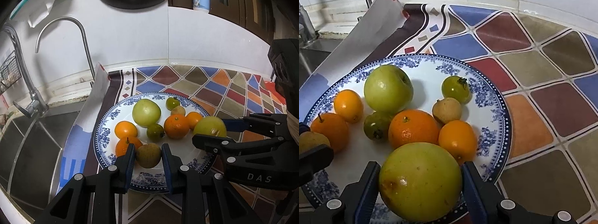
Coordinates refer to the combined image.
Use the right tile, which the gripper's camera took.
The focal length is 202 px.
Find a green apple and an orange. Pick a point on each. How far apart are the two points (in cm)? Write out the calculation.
Green apple: at (388, 89), depth ≈ 18.1 cm
Orange: at (457, 136), depth ≈ 15.0 cm
Gap across the image ≈ 6.9 cm
Depth gap = 18.1 - 15.0 = 3.1 cm
Distance = √(gap across the image² + depth gap²) = √(6.9² + 3.1²) = 7.6 cm
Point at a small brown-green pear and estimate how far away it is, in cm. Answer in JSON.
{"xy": [309, 141], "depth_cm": 13.4}
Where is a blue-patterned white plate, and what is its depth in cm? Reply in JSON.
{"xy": [495, 102], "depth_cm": 18.6}
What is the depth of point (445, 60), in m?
0.245
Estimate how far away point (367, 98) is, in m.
0.193
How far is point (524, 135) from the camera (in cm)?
16.9
